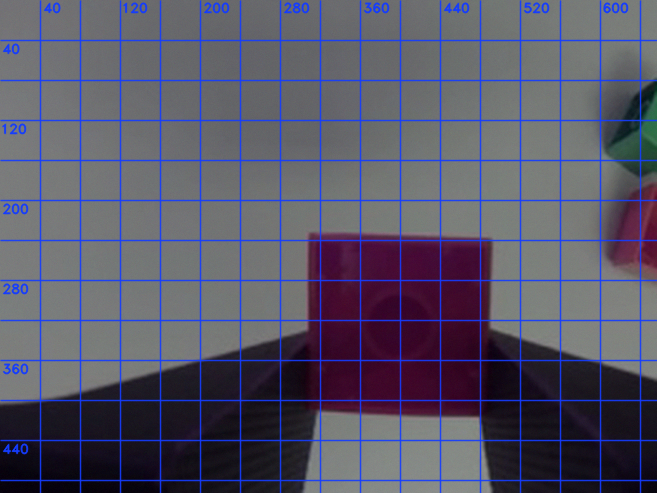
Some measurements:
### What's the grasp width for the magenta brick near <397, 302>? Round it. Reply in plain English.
Approximately 3 cm.

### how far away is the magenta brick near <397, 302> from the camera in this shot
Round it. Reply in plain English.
10 cm from the camera.

